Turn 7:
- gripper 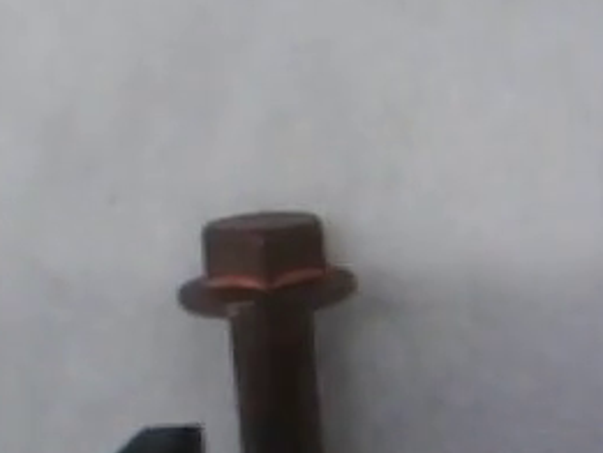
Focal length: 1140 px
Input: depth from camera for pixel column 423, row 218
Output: Pixel column 423, row 218 sits about 5.6 in away.
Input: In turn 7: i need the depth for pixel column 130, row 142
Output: 5.6 in.
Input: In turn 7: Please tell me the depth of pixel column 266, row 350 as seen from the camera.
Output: Roughly 5.1 in.
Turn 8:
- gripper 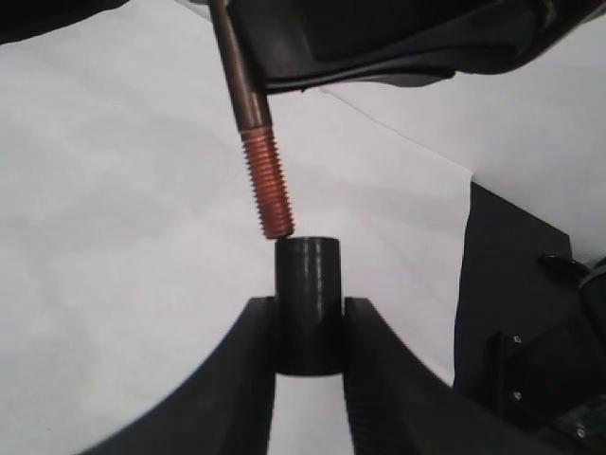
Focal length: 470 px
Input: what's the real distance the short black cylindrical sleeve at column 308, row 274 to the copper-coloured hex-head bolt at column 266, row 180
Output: I get 1.0 in.
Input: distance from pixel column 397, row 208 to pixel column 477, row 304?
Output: Close to 5.8 in.
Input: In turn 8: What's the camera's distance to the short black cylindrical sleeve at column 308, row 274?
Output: Maybe 4.6 in.
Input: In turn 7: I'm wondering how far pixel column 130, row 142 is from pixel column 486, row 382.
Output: ~2.1 in
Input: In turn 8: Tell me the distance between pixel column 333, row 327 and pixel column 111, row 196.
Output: Around 15.0 in, point to point.
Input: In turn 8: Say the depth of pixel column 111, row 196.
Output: 17.5 in or so.
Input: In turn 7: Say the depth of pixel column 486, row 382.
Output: It's 5.7 in away.
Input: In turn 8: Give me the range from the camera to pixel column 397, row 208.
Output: 23.2 in, roughly.
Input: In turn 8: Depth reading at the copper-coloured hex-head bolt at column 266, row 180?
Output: It's 4.6 in away.
